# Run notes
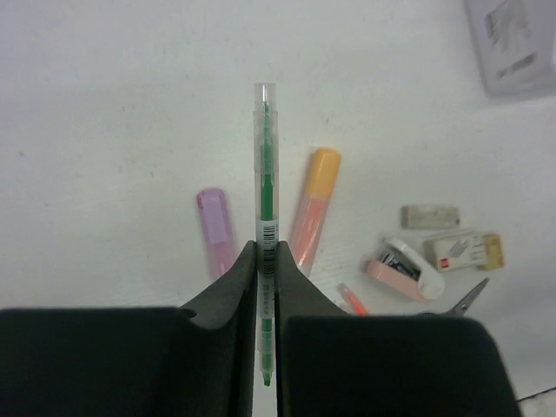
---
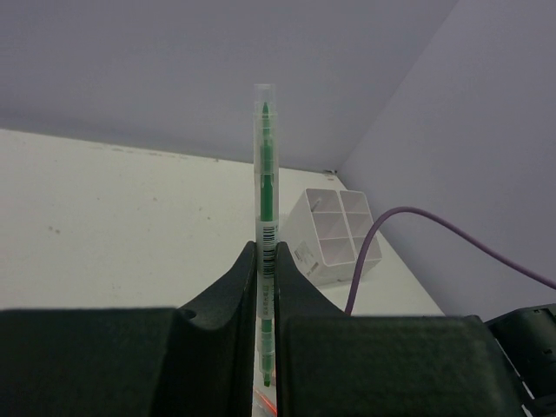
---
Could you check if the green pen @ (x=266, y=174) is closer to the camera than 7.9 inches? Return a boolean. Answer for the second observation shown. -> true
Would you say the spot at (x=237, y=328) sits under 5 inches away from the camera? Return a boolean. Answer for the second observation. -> true
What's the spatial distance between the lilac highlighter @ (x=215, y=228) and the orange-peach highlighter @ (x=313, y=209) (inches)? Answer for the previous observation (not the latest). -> 3.3
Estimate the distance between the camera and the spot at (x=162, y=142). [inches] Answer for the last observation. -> 31.0
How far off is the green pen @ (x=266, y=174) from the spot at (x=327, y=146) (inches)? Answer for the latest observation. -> 37.7
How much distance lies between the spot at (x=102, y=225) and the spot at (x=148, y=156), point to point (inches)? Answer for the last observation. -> 9.2
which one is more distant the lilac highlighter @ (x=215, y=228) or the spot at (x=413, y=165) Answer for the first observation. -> spot at (x=413, y=165)
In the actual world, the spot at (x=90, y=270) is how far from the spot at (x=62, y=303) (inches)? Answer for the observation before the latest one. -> 1.3
